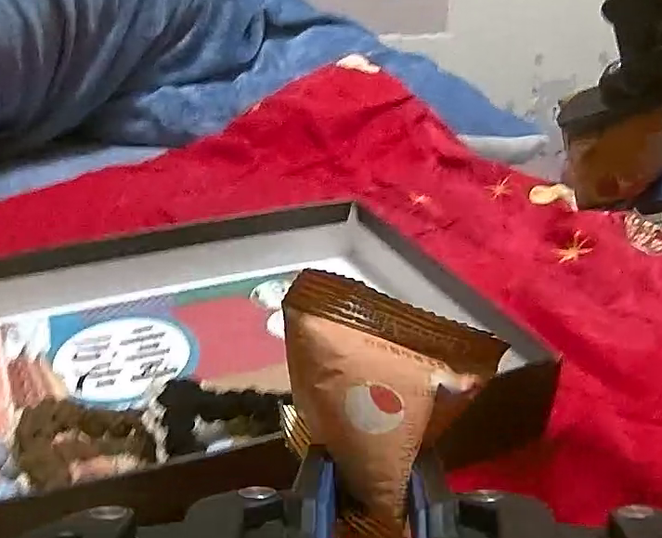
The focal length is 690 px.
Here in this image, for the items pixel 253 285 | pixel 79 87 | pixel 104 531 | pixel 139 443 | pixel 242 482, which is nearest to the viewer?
pixel 104 531

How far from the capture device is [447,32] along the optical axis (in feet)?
4.594

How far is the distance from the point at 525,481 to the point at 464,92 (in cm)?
61.4

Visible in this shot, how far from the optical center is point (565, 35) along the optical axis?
5.006ft

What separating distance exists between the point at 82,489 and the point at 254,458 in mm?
61

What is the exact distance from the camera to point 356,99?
2.352 feet

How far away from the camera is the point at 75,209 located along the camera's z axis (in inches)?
22.29

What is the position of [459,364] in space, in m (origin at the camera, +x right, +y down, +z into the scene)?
(0.025, 0.018, 0.131)

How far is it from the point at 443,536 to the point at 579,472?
199mm

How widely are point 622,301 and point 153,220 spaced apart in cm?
35.9

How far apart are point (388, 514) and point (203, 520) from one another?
4.4 centimetres

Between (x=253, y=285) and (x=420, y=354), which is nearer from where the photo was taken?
(x=420, y=354)

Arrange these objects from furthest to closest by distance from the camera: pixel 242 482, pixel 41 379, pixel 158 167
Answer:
pixel 158 167, pixel 41 379, pixel 242 482

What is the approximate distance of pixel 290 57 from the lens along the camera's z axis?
0.865 meters

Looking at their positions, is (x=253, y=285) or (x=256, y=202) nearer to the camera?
(x=253, y=285)

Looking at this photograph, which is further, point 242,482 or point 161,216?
point 161,216

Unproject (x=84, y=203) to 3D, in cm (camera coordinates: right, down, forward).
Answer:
(-21.6, -5.8, 57.7)

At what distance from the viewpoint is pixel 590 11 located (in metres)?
1.533

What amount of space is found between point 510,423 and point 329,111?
1.612 feet

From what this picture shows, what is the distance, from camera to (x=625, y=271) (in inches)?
16.93

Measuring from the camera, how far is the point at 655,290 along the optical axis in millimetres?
413

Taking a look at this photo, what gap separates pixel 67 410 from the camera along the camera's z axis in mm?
263

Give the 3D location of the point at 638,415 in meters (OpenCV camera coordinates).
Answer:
(0.147, 0.070, 0.304)
